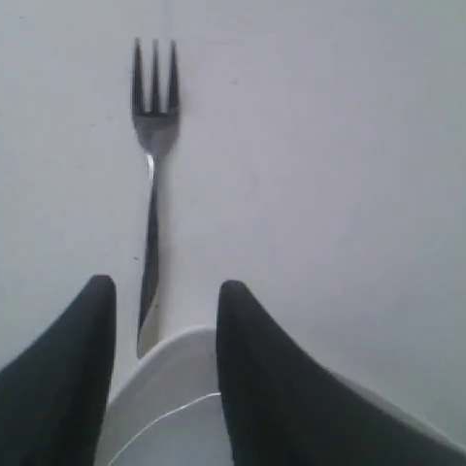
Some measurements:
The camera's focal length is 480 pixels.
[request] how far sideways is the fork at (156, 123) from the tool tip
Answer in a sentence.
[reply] Laterally, the fork lies away from the gripper tips by 6 mm left.
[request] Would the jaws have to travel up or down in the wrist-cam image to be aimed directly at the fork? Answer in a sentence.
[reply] For the jaws to point directly at the fork, the camera frame direction is up.
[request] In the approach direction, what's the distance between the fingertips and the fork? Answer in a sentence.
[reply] The gripper's remaining advance to be level with the fork is 141 mm.
